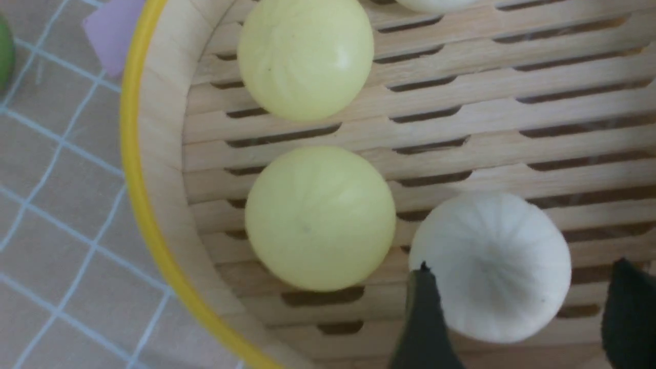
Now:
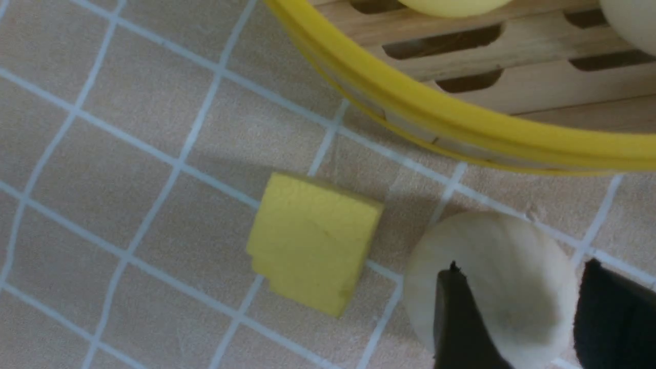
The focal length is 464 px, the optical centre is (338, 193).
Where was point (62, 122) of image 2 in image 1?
[44, 327]
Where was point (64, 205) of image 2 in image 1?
out of view
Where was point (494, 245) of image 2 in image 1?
out of view
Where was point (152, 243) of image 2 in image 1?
out of view
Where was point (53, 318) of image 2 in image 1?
out of view
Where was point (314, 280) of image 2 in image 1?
out of view
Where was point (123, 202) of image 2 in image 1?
out of view
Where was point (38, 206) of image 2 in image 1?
out of view
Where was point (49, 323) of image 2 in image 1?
out of view
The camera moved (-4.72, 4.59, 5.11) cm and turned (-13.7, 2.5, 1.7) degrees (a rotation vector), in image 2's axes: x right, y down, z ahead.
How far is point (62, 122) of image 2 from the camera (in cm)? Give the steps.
In image 1: (44, 327)
Lens distortion: small
Without the rotation = (44, 327) rotated by (13.7, -2.5, -1.7) degrees = (30, 223)
Disparity in y = 223 - 122 = 101 px
Pixels from centre = 223 - 193 = 30 px
Depth = (focal length · move down - pixels from centre · move ahead) / disparity = (464 · 4.59 - 30 · 5.11) / 101 = (2129.76 - 153.3) / 101 = 1976.46 / 101 = 19.6 cm
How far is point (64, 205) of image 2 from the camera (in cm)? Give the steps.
In image 1: out of view, so can't triangulate
Estimated depth ≈ 19.7 cm
